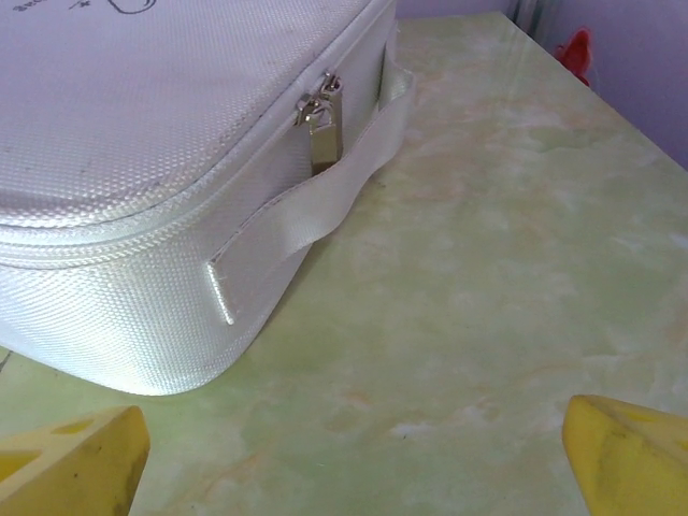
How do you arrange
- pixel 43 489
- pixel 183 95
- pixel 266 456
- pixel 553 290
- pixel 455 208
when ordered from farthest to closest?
pixel 455 208 > pixel 553 290 > pixel 266 456 > pixel 183 95 > pixel 43 489

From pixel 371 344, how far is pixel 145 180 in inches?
4.35

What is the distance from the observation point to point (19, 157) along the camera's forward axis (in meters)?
0.103

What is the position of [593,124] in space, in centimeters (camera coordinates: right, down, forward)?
(16.9, -9.2, 28.4)

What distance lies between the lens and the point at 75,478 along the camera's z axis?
71mm

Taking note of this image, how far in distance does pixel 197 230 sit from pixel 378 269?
0.107 meters

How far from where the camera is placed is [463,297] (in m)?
0.191

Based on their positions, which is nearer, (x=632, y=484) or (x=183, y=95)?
(x=632, y=484)

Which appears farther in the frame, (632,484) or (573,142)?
(573,142)

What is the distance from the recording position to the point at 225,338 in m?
0.150

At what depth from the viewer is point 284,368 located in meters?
0.168

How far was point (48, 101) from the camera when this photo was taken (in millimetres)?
120

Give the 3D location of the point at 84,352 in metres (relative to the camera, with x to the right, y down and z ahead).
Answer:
(-0.084, 0.030, 0.132)

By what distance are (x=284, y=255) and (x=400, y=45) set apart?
0.286 m

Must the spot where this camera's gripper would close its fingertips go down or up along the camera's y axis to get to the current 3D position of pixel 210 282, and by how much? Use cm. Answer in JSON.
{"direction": "up", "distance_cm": 2.9}

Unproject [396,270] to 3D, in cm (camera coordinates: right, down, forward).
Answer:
(2.4, 0.6, 20.1)

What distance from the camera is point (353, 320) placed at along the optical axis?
183 millimetres

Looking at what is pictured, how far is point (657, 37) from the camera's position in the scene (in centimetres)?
29.6

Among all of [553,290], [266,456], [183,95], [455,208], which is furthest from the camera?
[455,208]

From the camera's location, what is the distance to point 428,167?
0.250 m

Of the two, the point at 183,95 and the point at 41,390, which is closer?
the point at 183,95

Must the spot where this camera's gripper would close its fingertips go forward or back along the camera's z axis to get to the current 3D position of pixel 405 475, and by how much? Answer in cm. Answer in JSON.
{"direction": "forward", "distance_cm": 5.0}

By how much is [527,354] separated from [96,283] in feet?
0.516

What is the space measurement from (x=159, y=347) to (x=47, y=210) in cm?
5.7

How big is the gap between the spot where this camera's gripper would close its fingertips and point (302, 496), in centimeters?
6.5

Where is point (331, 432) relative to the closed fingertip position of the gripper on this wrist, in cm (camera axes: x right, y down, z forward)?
(-0.7, 2.7, 5.9)

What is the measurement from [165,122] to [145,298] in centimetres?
4.9
